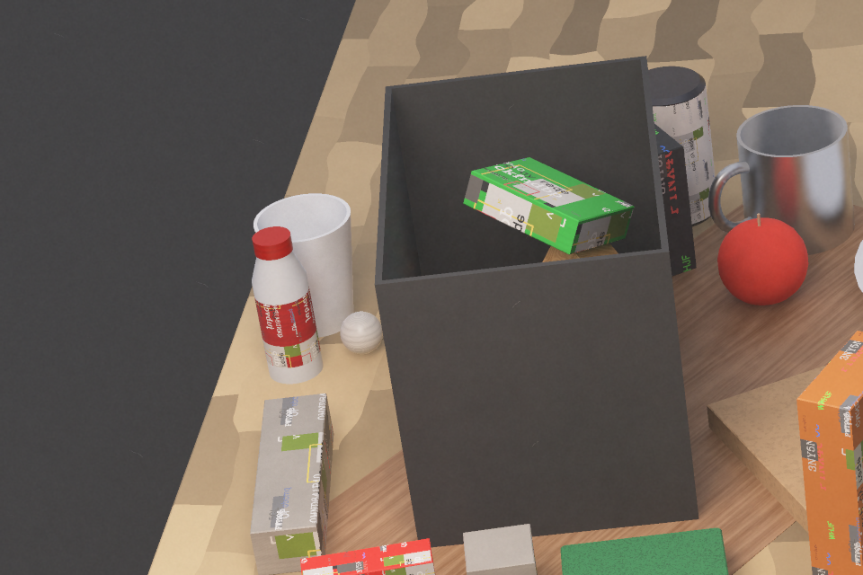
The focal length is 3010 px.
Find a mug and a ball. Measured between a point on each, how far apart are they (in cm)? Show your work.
Mug: at (793, 174), depth ≈ 238.8 cm
Ball: at (361, 332), depth ≈ 236.6 cm
Offset in the image plane ≈ 36.4 cm
Depth offset = 238.8 - 236.6 = 2.2 cm
Distance = √(offset in the image plane² + depth offset²) = √(36.4² + 2.2²) = 36.5 cm
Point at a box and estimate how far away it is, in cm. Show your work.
Position in the image: (292, 483)
Edge pixels: (255, 481), (329, 486)
Span in pixels = √((329 - 255)² + (486 - 481)²) = 74 px
True span ≈ 5.5 cm
Distance from the camera = focal length × true span / span in pixels = 3010 × 5.5 / 74 = 223.7 cm
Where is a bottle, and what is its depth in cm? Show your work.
Position in the image: (284, 308)
Edge pixels: (269, 227), (298, 382)
Span in pixels = √((298 - 269)² + (382 - 227)²) = 158 px
True span ≈ 12.7 cm
Distance from the camera = focal length × true span / span in pixels = 3010 × 12.7 / 158 = 241.9 cm
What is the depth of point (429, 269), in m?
2.370
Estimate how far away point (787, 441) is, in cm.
216.1
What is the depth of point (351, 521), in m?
2.187
